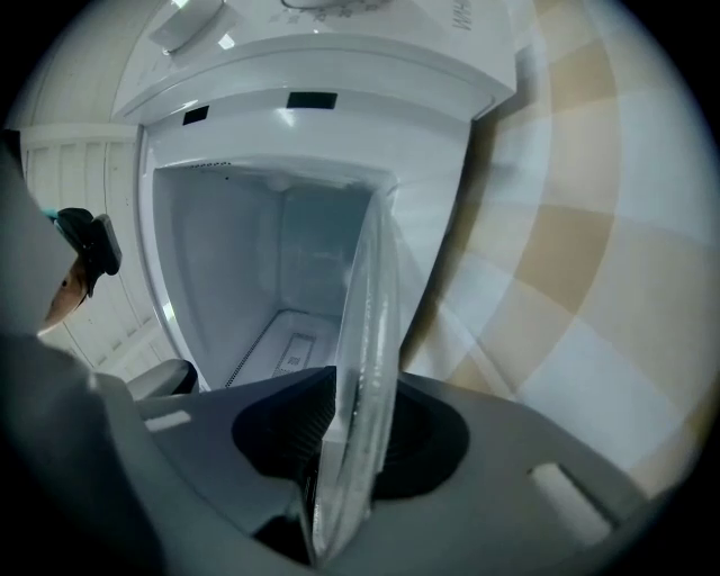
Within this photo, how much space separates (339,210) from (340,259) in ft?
0.319

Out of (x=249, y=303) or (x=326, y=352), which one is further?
(x=326, y=352)

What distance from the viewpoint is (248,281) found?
263mm

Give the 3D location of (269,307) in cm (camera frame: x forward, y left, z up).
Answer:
(34.4, 19.2, -4.7)

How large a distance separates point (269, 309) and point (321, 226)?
21.0 centimetres

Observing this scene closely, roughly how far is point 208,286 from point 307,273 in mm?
211

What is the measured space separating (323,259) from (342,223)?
84 millimetres

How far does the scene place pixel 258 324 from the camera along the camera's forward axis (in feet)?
1.009

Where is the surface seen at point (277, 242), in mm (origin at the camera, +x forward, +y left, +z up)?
(319, 162, 89)

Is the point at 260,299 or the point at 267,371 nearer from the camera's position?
the point at 267,371

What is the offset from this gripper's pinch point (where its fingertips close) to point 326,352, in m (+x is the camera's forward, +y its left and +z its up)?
(0.228, 0.057, -0.085)

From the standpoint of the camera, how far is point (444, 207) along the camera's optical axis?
75 millimetres

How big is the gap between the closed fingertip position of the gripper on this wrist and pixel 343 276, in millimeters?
270

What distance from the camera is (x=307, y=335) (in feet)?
1.216

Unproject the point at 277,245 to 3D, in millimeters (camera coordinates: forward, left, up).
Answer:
(321, 163, 82)

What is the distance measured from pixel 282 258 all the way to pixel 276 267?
0.024m

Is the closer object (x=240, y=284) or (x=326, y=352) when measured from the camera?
(x=240, y=284)

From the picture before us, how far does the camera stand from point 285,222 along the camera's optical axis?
12.15 inches

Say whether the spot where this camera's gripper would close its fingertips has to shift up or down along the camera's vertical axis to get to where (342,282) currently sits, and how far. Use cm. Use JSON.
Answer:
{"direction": "up", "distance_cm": 6.0}

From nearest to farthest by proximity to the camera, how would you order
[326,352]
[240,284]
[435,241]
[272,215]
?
[435,241]
[240,284]
[272,215]
[326,352]

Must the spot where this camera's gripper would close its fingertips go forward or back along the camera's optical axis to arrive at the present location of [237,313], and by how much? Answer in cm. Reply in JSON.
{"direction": "forward", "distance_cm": 13.9}

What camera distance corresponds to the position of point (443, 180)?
0.070 meters

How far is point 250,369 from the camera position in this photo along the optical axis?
0.252 metres

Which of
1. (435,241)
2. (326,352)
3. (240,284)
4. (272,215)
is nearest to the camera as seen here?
(435,241)

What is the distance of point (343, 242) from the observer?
0.327 meters

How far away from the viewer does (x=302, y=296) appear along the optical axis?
38.7cm

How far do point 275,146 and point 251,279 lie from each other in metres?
0.252
